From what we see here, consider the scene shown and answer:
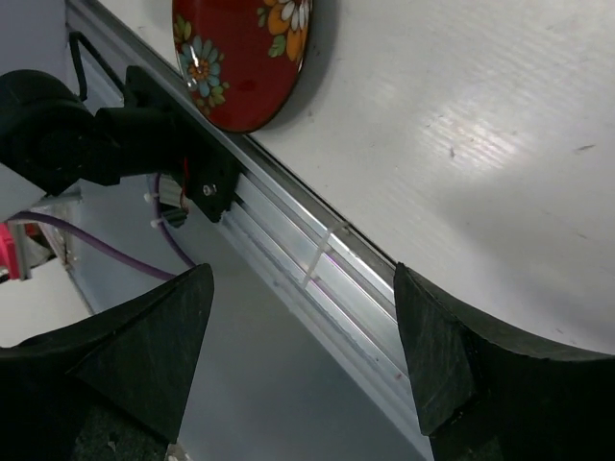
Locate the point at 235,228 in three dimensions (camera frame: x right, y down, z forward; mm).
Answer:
(-73, 0, 349)

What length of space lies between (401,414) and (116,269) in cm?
51.3

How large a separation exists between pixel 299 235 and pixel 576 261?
0.18 metres

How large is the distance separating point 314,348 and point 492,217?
18.3 centimetres

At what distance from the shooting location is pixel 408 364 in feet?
0.41

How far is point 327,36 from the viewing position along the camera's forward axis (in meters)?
0.24

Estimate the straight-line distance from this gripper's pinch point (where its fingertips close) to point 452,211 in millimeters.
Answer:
105

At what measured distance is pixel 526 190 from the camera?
0.18 m

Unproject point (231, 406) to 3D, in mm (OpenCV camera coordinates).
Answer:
(-98, 210, 441)

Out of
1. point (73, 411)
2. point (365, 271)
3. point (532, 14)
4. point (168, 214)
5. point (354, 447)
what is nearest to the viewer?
point (73, 411)

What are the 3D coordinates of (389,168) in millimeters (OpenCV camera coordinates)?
(46, -37, 230)

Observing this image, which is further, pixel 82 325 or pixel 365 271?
pixel 365 271

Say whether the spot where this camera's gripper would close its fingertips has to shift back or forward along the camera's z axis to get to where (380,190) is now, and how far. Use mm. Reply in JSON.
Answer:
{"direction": "forward", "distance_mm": 89}

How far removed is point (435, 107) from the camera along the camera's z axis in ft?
0.67

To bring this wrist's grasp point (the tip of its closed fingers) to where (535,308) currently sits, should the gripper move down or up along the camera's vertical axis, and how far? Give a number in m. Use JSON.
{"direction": "down", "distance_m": 0.023}

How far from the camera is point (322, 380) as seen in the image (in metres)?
0.32

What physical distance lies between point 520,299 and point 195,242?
31.9cm

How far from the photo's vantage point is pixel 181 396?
0.380 ft

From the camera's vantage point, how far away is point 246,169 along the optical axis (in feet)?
1.06

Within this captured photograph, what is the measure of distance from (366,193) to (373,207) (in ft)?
0.03

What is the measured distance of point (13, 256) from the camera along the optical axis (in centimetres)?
108.6

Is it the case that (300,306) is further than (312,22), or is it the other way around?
(300,306)

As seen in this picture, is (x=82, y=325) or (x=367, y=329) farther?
(x=367, y=329)

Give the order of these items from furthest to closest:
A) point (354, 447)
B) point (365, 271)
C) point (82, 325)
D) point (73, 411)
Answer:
1. point (354, 447)
2. point (365, 271)
3. point (82, 325)
4. point (73, 411)

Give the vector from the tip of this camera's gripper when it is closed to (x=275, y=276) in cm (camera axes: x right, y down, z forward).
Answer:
(-2.9, 2.3, 17.6)

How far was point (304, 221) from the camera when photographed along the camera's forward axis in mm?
287

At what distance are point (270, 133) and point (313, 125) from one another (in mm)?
46
